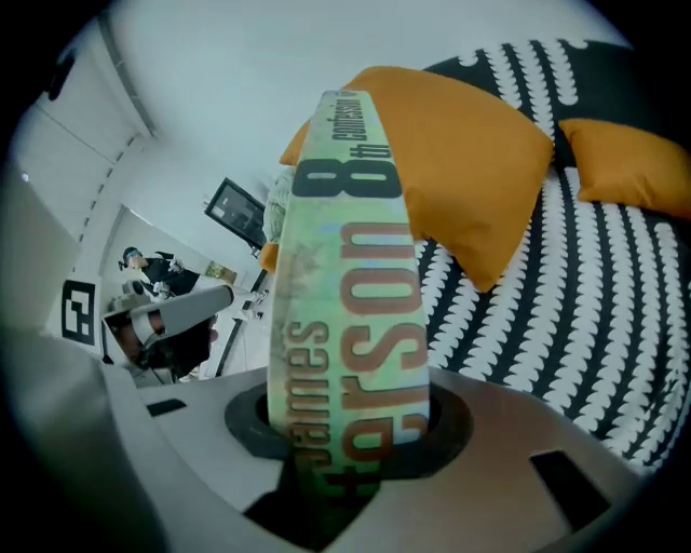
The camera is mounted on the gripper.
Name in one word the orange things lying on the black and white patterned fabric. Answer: Cushions
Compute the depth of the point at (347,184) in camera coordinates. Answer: Roughly 80 millimetres
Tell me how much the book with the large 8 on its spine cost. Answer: I can't tell the book's price from this photo.
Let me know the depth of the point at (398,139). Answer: Roughly 216 millimetres
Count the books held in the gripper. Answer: There is one book in the gripper.
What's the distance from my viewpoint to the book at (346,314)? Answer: Roughly 62 millimetres
